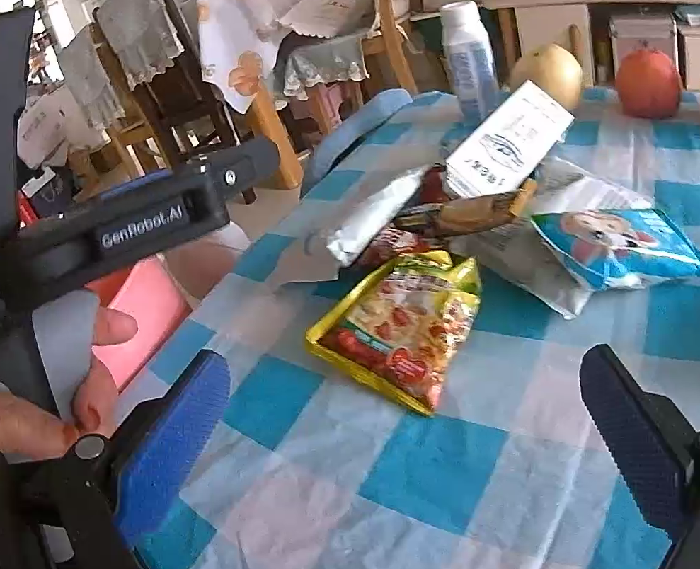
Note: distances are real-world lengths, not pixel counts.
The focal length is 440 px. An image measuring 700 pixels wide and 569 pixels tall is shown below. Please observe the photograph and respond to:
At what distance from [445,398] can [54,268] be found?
0.614ft

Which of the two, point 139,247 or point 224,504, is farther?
point 224,504

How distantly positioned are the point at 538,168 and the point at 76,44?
1.821 m

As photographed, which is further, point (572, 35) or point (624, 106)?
point (572, 35)

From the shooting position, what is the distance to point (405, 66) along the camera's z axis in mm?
1367

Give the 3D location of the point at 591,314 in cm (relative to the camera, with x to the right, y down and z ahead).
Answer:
(13.4, 2.0, 21.9)

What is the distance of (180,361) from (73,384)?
0.545 feet

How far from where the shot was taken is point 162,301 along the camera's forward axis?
365mm

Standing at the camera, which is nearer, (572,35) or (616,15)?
(616,15)

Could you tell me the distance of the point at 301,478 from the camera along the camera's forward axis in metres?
0.212

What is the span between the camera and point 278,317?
0.315 metres

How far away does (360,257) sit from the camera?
0.294 m

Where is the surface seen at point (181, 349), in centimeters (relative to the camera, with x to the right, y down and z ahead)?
(-13.3, 5.3, 32.5)

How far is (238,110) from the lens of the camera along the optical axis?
135.4cm

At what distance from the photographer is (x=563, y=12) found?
1.030 m

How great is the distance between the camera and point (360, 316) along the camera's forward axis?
243mm

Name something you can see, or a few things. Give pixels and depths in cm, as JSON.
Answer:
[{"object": "yellow-red bag", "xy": [399, 322], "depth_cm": 23.3}, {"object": "blue snack bag", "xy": [618, 243], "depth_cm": 18.9}]

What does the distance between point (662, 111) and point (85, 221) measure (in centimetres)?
46.0
